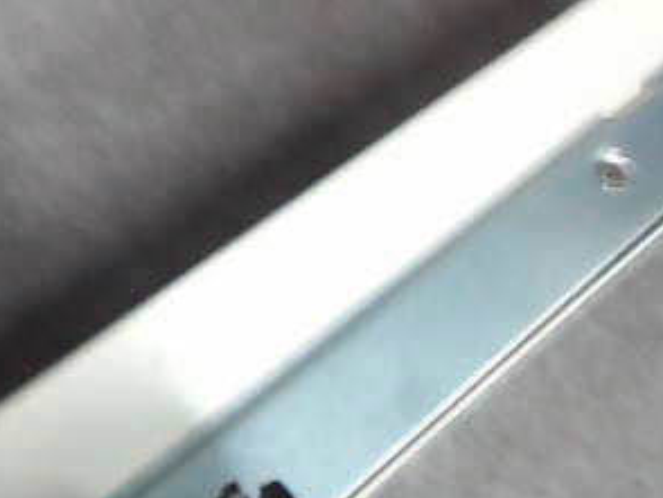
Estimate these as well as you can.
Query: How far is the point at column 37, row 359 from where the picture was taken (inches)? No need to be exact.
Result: approx. 7 inches
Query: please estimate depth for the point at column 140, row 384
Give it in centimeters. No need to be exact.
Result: approx. 14 centimeters
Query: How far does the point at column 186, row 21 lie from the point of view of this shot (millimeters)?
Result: approx. 206 millimeters
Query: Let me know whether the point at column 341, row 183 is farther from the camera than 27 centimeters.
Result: no
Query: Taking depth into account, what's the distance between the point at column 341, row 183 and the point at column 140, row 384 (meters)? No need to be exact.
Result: approx. 0.05 meters
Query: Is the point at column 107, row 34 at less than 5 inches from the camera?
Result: no
